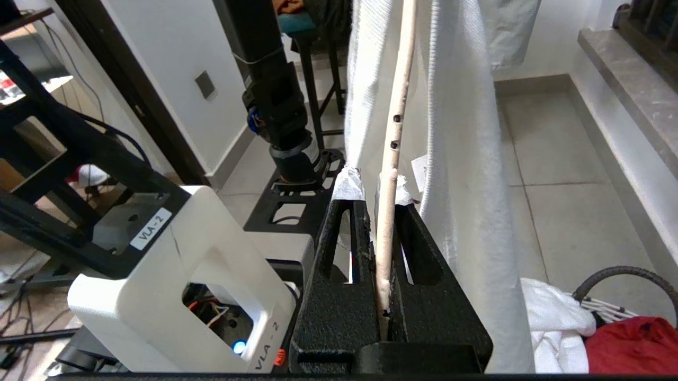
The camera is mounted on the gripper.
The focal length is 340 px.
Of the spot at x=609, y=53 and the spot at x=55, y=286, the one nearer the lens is the spot at x=609, y=53.
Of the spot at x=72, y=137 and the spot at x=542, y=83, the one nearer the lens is the spot at x=72, y=137.
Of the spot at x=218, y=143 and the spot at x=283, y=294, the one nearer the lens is the spot at x=283, y=294.
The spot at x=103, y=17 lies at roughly 107.3 cm from the camera.
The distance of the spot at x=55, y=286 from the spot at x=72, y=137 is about 138.0 cm.
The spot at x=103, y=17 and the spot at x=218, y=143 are 65.3 cm apart.
